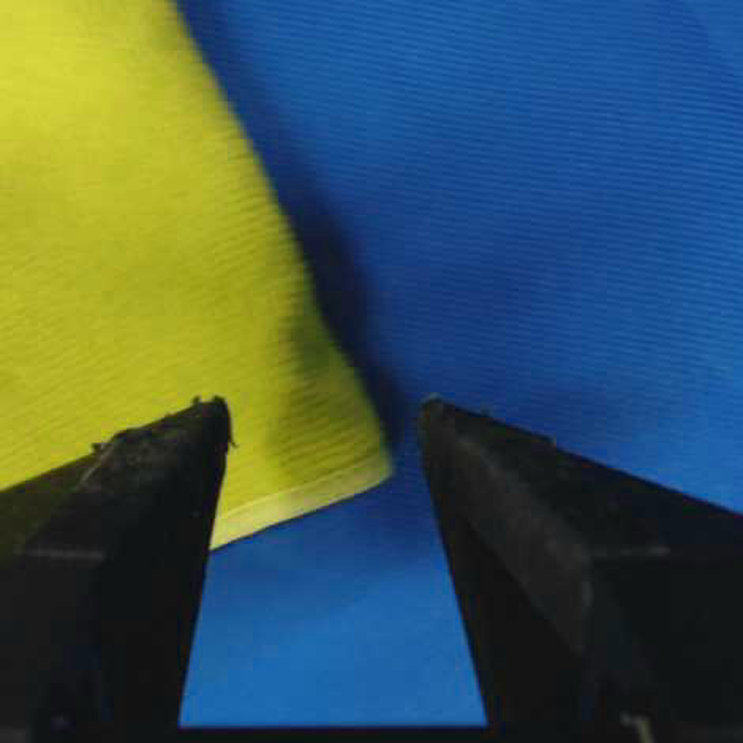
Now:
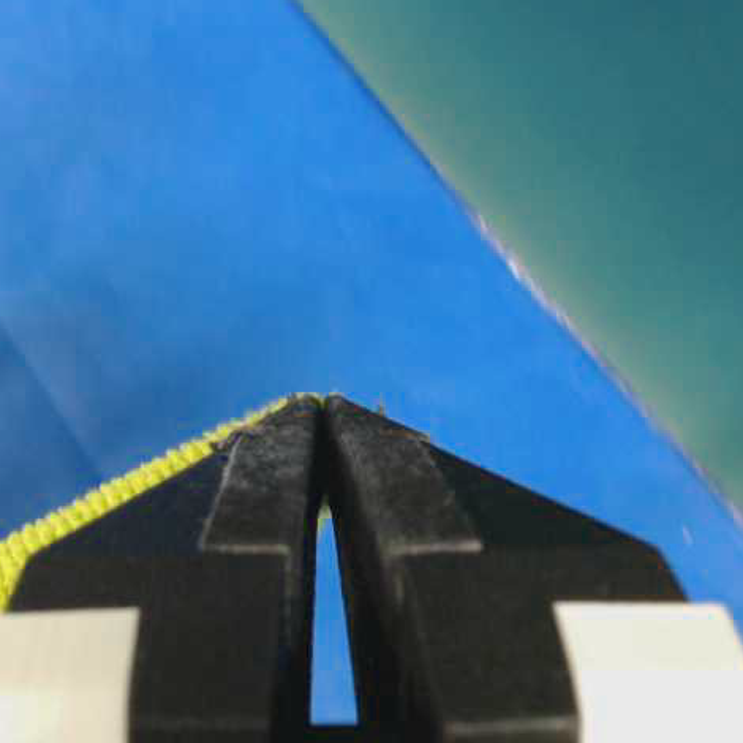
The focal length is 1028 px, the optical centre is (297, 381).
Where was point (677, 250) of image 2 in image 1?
out of view
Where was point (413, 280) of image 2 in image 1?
out of view
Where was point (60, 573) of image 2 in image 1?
on the gripper
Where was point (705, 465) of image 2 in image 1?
out of view
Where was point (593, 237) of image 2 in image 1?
out of view
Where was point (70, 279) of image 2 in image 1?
out of view
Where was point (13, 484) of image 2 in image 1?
out of view
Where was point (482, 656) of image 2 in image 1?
on the gripper
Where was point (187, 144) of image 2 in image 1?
out of view
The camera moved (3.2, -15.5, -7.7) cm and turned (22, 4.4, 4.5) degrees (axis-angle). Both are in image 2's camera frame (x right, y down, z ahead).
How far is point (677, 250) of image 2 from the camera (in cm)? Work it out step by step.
Same point in image 1: out of view, so can't triangulate
Estimated depth ≈ 38.6 cm
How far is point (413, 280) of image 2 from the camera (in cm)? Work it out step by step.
Same point in image 1: out of view, so can't triangulate
Estimated depth ≈ 38.1 cm
